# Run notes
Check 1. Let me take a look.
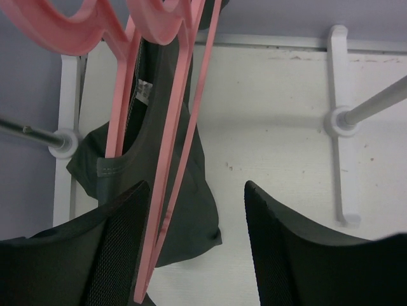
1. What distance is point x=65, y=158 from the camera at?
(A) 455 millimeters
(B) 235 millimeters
A
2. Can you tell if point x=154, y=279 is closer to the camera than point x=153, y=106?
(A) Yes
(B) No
B
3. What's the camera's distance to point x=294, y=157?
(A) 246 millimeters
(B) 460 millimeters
B
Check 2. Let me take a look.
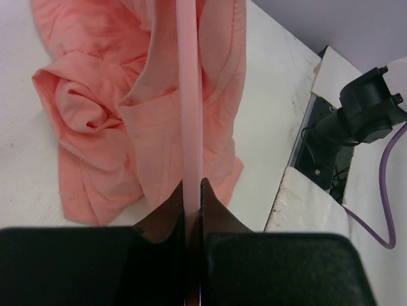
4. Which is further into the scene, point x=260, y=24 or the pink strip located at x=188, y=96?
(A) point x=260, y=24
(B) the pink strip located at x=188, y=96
A
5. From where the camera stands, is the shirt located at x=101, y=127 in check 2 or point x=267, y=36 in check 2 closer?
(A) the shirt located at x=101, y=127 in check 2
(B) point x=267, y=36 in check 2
A
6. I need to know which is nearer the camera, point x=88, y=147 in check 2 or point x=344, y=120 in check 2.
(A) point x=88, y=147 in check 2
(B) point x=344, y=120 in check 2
A
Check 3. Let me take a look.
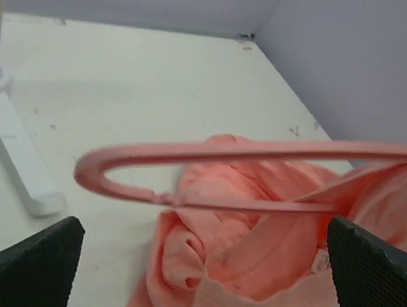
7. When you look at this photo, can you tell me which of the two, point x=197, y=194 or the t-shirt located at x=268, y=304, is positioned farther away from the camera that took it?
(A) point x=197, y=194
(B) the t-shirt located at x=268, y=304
A
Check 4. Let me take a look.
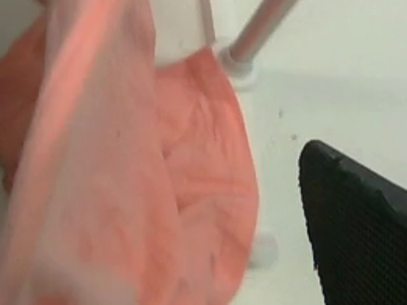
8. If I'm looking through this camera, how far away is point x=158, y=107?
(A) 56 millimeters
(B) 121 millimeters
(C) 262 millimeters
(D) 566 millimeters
D
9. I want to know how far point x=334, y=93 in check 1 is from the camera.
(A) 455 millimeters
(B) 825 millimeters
A
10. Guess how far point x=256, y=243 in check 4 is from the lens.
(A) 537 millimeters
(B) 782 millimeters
A
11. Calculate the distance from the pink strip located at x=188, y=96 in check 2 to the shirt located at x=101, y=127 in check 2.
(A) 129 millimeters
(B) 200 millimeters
B
